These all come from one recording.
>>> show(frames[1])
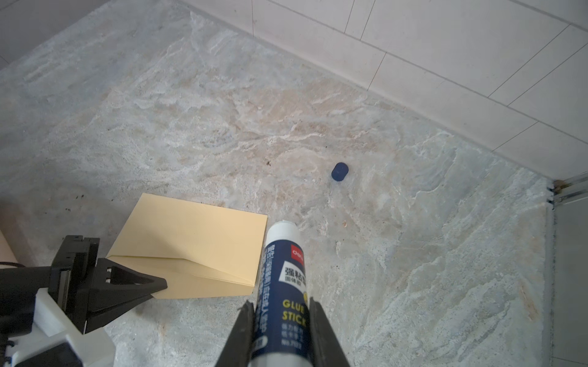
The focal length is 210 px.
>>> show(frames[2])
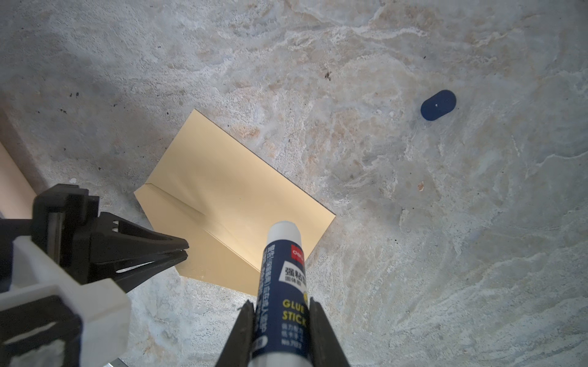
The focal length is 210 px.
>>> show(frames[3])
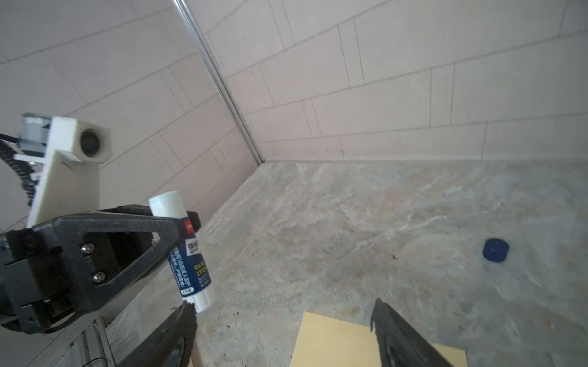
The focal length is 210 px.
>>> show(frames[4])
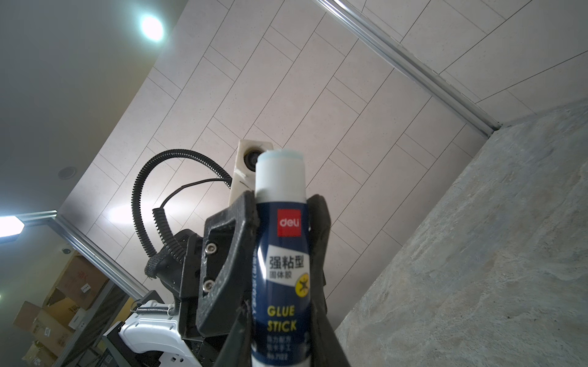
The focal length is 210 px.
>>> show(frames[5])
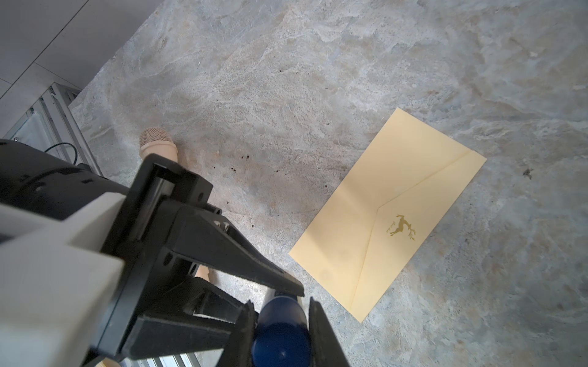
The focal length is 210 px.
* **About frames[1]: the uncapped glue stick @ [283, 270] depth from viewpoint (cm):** 10.2
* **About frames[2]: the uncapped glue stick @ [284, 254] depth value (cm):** 11.0
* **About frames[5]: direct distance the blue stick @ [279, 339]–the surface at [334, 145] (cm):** 23.5
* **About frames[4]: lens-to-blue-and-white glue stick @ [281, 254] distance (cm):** 7.5
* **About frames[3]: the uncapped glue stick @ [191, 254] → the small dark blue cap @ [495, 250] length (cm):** 40.6
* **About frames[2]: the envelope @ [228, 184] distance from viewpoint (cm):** 26.3
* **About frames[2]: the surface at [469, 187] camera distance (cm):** 25.9
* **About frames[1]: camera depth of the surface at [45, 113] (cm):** 40.6
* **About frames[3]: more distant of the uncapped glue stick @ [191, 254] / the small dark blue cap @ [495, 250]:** small dark blue cap
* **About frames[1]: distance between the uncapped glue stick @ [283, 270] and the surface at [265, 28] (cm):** 61.4
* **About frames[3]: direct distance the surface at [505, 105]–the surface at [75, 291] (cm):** 66.8
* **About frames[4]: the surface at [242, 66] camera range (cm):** 65.7
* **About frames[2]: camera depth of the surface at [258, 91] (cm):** 26.2
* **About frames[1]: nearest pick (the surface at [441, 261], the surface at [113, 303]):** surface at [113, 303]
